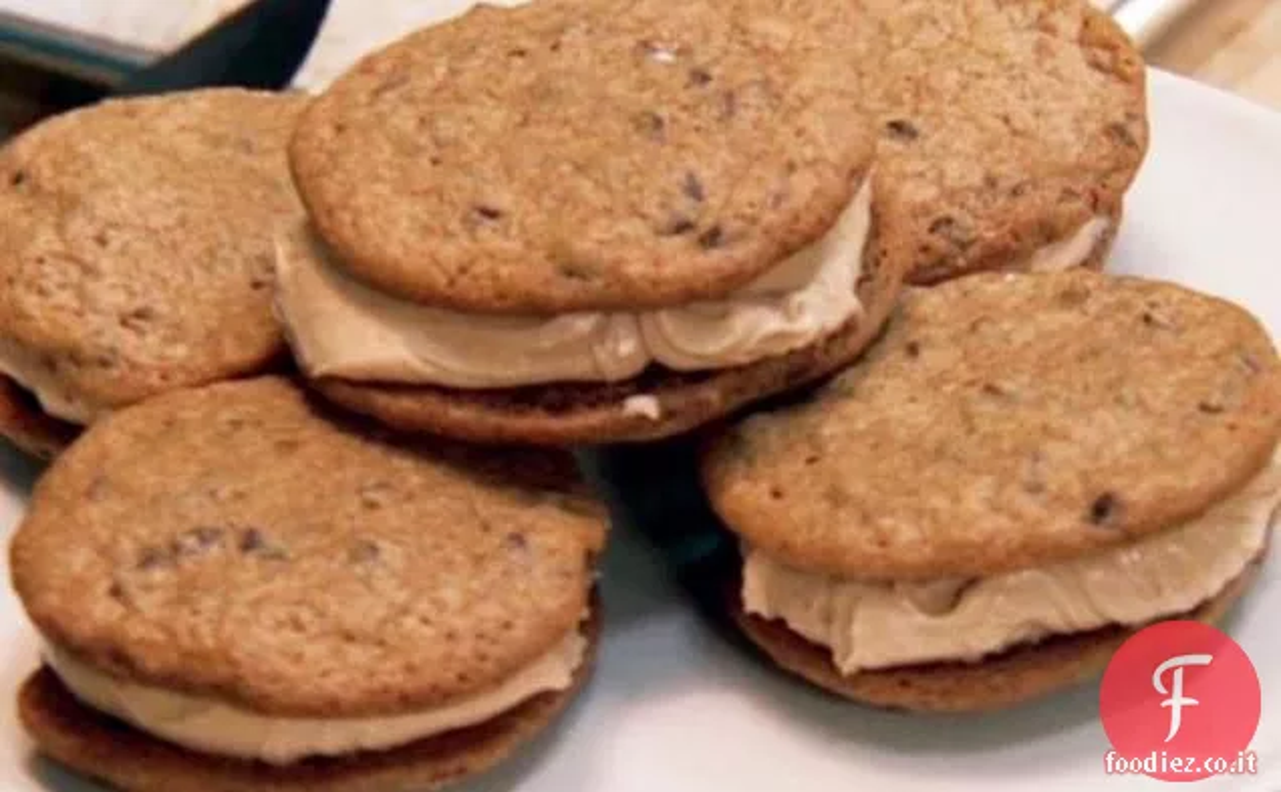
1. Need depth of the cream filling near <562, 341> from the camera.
It's 367 millimetres away.
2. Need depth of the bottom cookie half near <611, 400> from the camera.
It's 371 millimetres away.
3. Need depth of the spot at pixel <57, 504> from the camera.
It's 372 millimetres away.
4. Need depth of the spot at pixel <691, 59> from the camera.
It's 395 millimetres away.
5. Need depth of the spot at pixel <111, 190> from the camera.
It's 416 millimetres away.
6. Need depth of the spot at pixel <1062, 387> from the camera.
It's 378 millimetres away.
